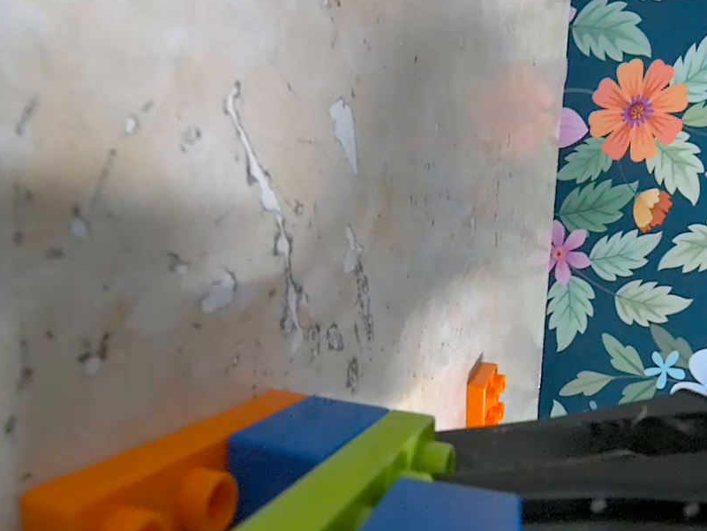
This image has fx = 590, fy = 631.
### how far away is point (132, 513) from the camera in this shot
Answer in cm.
Roughly 8.0 centimeters from the viewpoint.

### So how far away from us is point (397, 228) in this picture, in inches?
Roughly 8.0 inches.

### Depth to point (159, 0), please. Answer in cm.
10.3 centimeters.

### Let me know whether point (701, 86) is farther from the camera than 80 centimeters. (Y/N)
N

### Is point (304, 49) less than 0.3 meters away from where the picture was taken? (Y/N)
Y

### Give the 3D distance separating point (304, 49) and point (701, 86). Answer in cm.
My estimate is 59.0 centimeters.

